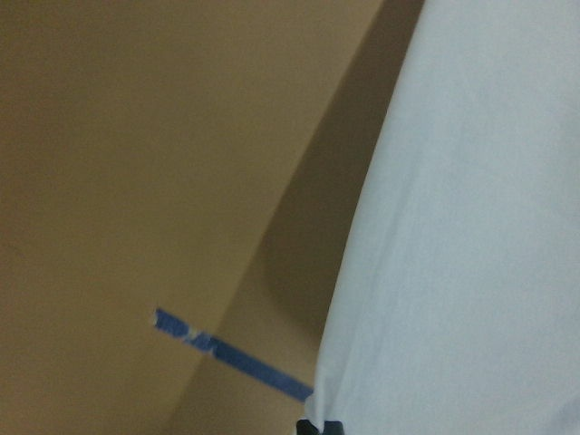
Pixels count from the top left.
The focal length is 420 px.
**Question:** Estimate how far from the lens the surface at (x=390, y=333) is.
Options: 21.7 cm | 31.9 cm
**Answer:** 21.7 cm

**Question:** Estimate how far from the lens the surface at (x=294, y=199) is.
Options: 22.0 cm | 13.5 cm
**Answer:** 22.0 cm

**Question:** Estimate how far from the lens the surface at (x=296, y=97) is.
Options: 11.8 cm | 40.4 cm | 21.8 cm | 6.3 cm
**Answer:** 21.8 cm

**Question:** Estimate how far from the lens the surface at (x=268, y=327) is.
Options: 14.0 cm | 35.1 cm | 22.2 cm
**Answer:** 22.2 cm

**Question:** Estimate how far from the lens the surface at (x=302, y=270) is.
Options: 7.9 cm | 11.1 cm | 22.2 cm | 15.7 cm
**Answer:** 22.2 cm

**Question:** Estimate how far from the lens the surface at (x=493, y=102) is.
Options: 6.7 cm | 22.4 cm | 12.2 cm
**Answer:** 22.4 cm

